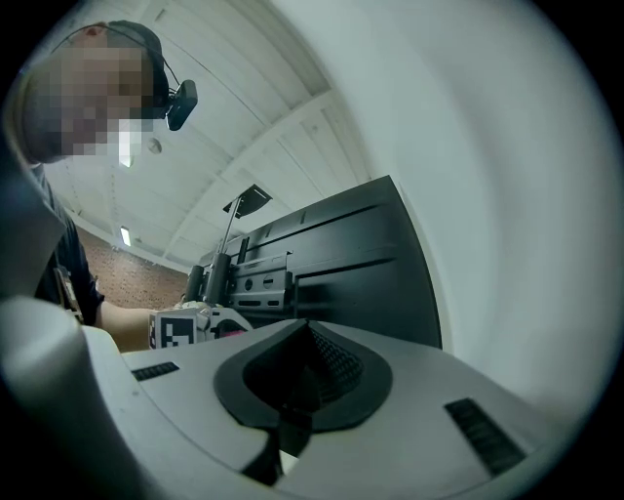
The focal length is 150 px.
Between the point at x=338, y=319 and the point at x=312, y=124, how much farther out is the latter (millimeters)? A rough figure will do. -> 925 millimetres
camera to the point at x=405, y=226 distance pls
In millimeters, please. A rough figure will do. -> 271 millimetres
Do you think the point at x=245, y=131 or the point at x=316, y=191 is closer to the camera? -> the point at x=245, y=131
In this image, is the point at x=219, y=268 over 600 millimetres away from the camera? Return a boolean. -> false
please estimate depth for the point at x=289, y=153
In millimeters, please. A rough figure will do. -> 1448 millimetres
